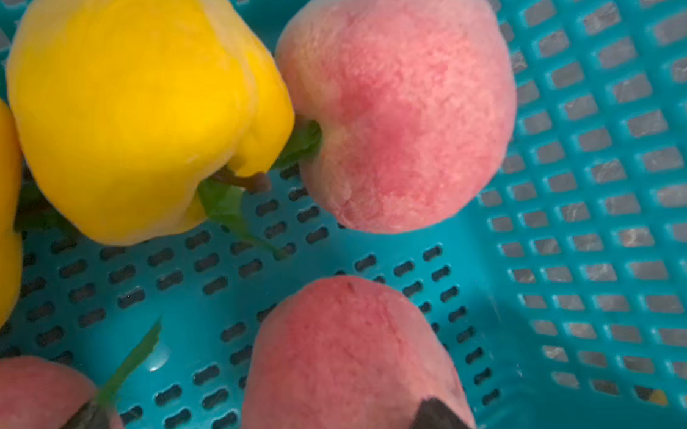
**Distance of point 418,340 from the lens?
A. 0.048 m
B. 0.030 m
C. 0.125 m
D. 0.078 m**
C

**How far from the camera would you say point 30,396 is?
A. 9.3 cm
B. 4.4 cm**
A

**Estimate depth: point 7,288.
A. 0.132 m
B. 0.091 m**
B

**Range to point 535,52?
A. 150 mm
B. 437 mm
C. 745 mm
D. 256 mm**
A

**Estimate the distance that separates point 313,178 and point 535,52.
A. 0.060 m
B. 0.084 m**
B

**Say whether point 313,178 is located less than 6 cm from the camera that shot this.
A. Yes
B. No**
B

